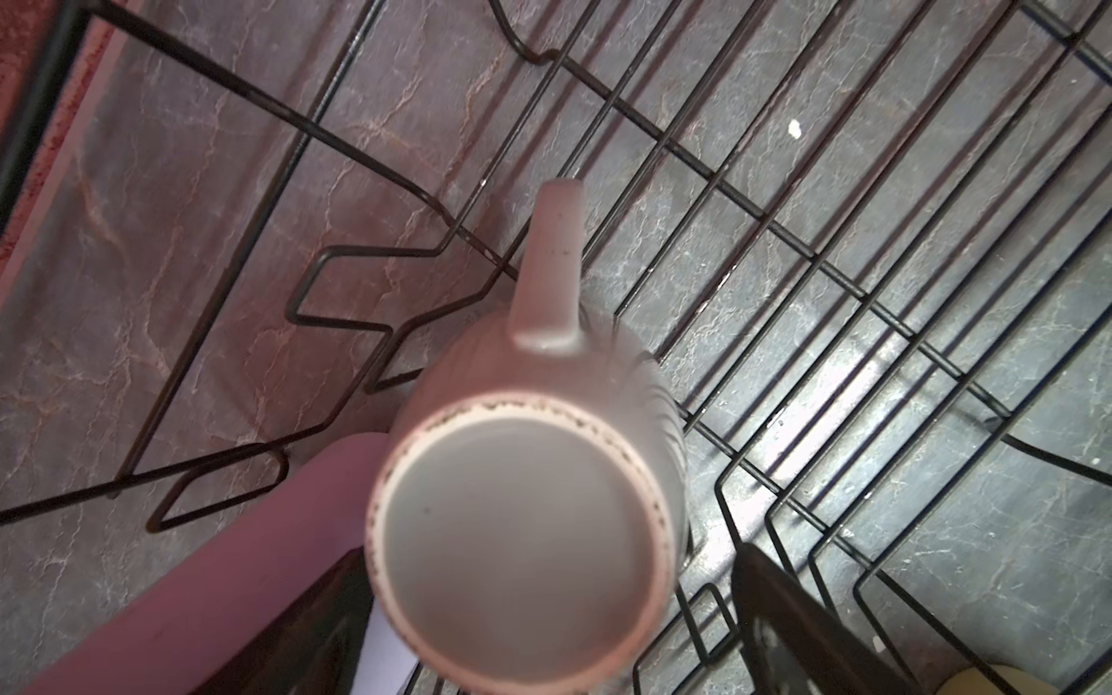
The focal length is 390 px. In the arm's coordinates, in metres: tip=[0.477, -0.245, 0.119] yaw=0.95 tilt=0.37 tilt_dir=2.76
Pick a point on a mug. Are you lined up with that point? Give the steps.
Mug: at (527, 519)
Spot straight below the gripper: (552, 565)
Gap right in the image ≈ -0.002 m
Gap up in the image ≈ 0.025 m
Image right, in the arm's axes = (cos(yaw), sin(yaw)) = (cos(0.95), sin(0.95)) = (0.582, 0.813)
Image up, in the arm's axes = (-sin(yaw), cos(yaw)) = (-0.813, 0.582)
Move = gap right × image right + gap up × image up = -0.002 × (0.582, 0.813) + 0.025 × (-0.813, 0.582) = (-0.021, 0.013) m
New position = tip + move = (0.477, -0.245) + (-0.021, 0.013) = (0.456, -0.232) m
Length of the move = √((-0.021)² + 0.013²) = 0.025 m
Lined up (within 0.02 m)? 0.025 ≥ 0.02, so no
